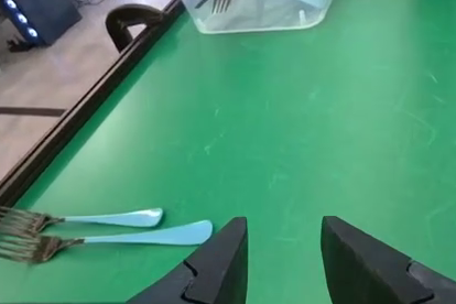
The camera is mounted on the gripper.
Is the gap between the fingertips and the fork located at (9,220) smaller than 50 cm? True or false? true
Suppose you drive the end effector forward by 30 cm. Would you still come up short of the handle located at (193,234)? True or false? false
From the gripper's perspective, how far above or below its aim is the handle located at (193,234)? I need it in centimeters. 8.4 down
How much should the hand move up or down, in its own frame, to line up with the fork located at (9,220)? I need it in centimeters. 10.6 down
